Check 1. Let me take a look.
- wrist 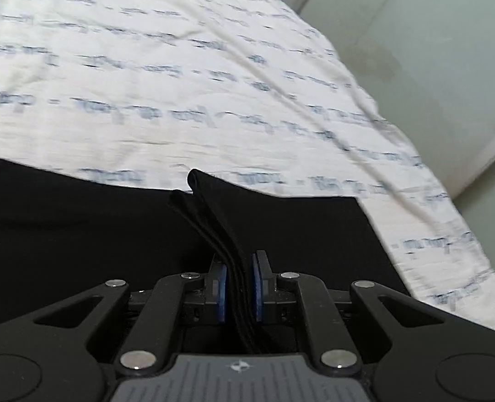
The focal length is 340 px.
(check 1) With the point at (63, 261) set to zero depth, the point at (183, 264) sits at 26 millimeters.
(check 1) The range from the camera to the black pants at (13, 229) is 141 millimeters.
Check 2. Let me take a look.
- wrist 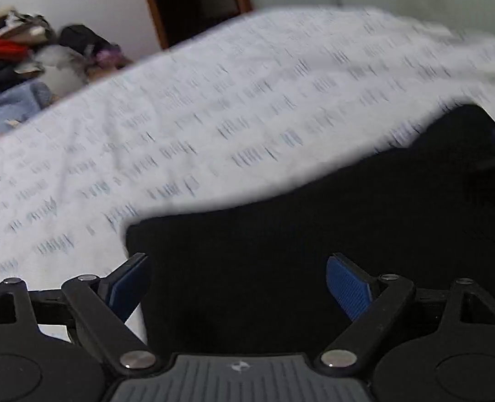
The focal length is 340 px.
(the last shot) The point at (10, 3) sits 1821 millimeters from the camera.
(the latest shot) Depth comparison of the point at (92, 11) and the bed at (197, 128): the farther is the point at (92, 11).
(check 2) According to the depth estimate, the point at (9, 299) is 77 millimeters from the camera.
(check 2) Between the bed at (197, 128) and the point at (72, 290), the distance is 309 millimeters.
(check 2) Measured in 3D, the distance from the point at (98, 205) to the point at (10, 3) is 2697 millimeters.
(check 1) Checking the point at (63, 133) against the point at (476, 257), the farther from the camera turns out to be the point at (476, 257).
